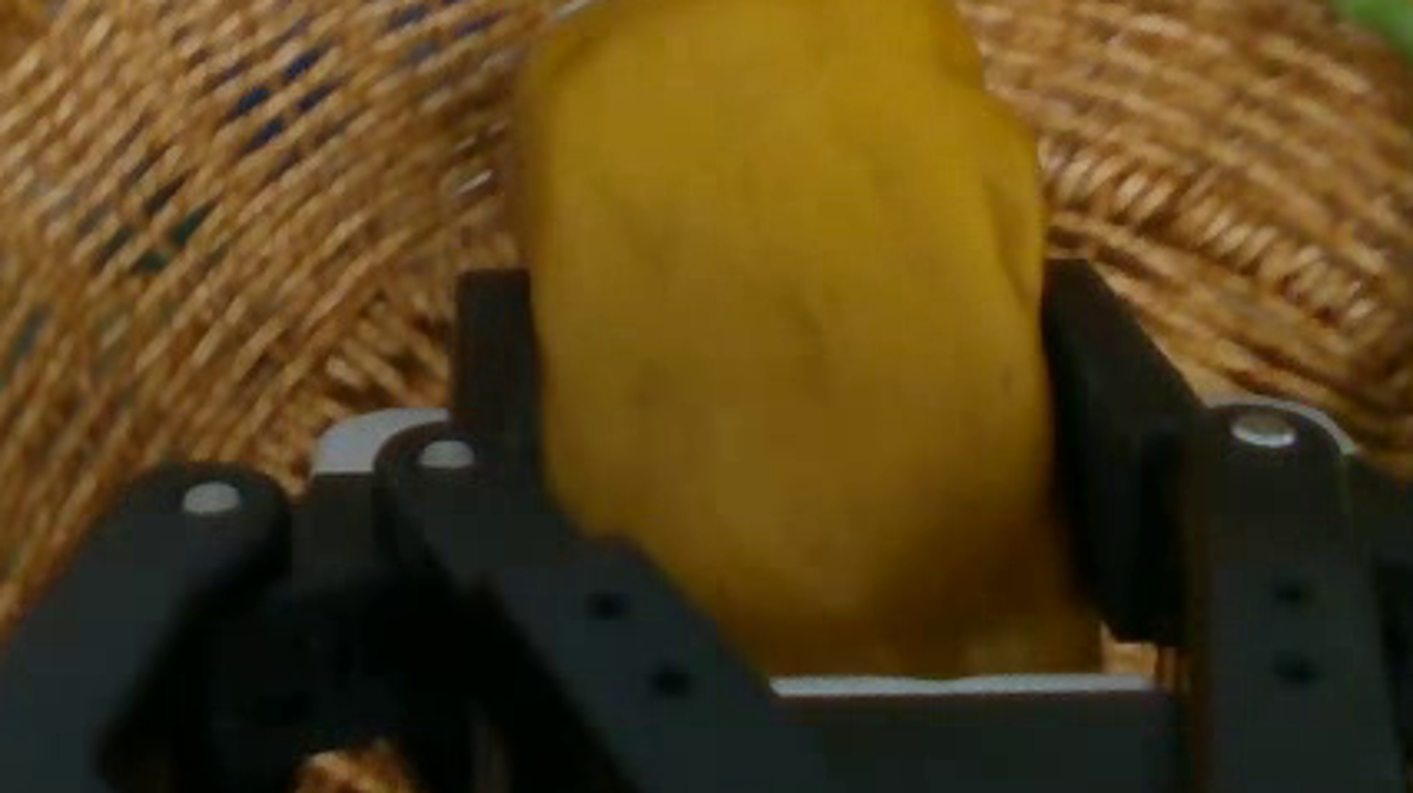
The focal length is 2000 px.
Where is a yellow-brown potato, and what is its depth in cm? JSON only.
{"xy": [784, 247], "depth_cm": 17.2}
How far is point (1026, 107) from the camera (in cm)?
25.2
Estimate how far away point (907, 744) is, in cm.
11.3
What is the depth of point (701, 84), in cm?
18.1
